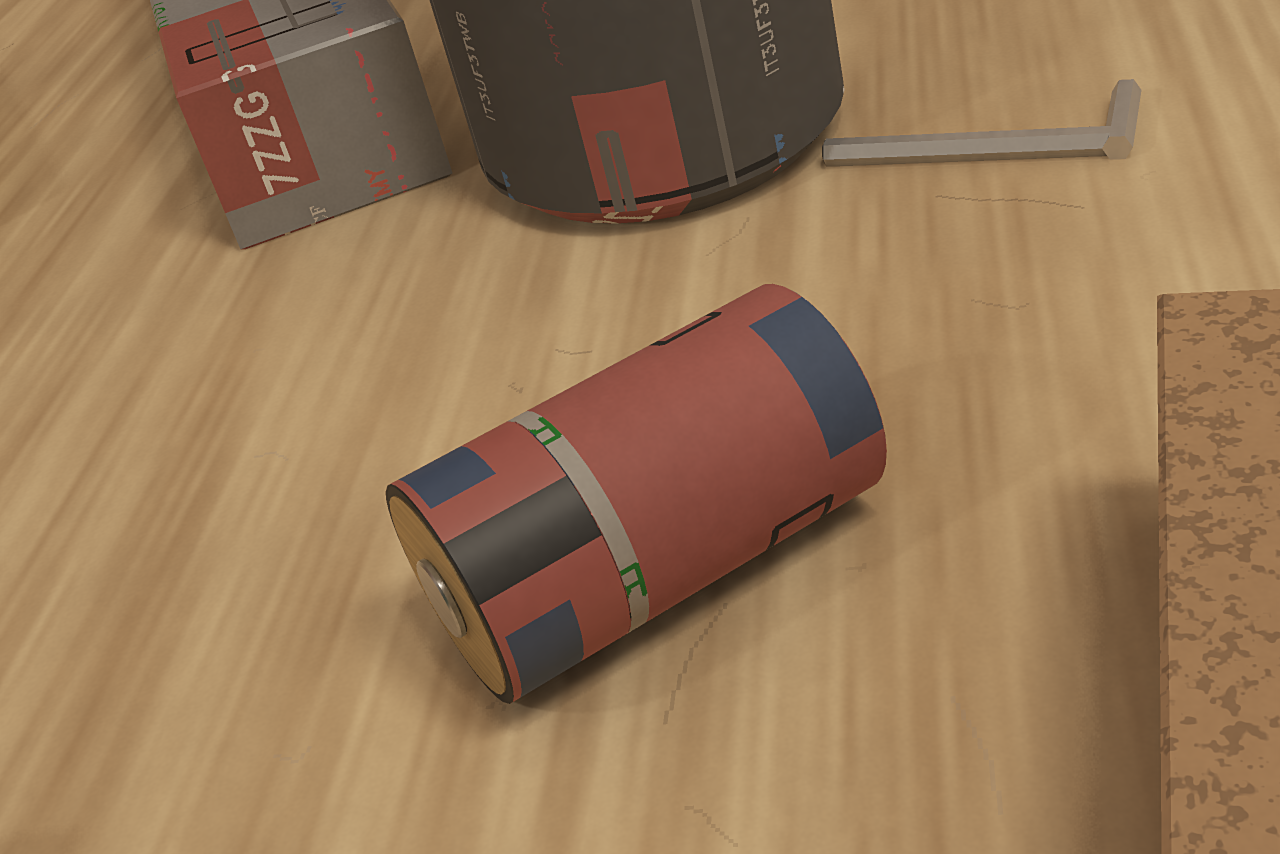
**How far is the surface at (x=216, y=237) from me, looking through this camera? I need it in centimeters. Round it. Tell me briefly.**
Its depth is about 35 cm.

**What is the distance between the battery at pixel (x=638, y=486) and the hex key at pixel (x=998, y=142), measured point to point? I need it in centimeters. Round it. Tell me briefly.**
About 13 cm.

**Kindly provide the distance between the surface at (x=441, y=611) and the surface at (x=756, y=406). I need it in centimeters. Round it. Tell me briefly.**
My estimate is 5 cm.

